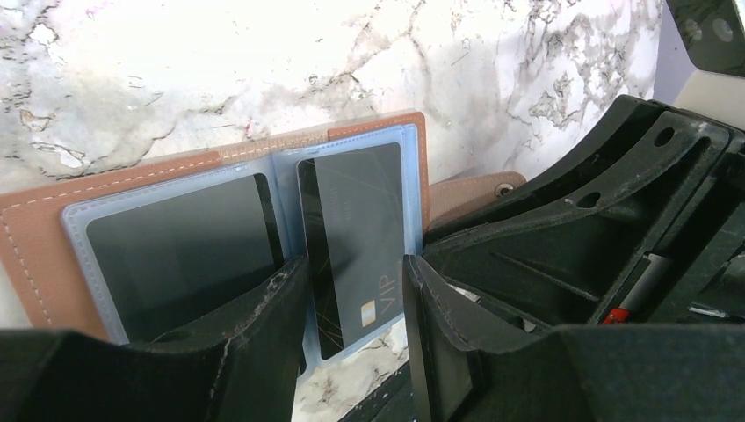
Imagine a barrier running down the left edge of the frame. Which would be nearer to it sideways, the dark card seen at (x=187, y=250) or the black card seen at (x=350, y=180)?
the dark card
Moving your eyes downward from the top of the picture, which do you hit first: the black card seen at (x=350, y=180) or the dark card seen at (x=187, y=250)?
the black card
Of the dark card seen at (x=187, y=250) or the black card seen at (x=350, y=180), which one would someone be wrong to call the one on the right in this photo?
the dark card
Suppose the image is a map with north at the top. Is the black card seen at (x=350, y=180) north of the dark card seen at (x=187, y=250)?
yes
